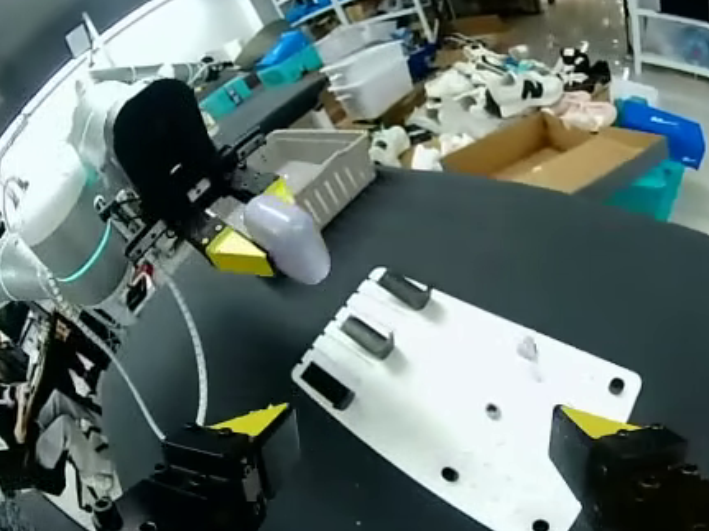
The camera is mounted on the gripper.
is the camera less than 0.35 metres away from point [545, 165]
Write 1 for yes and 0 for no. 0
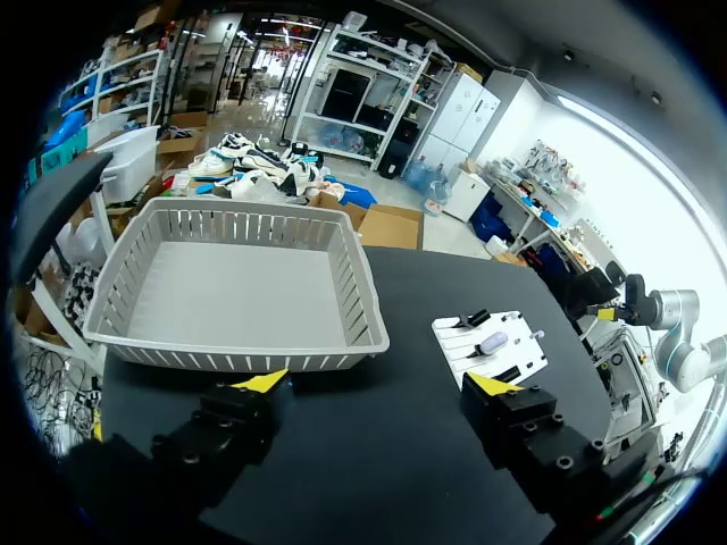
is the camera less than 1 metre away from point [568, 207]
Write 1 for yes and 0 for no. 0
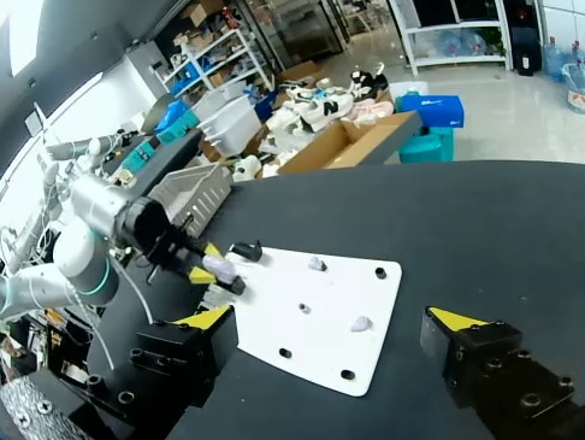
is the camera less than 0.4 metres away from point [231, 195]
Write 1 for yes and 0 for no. 0
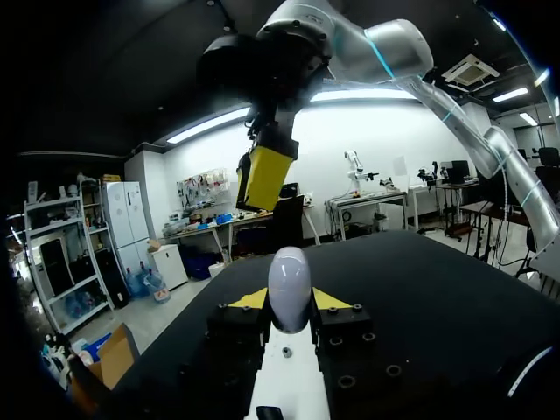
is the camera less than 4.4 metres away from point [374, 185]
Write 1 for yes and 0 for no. 1
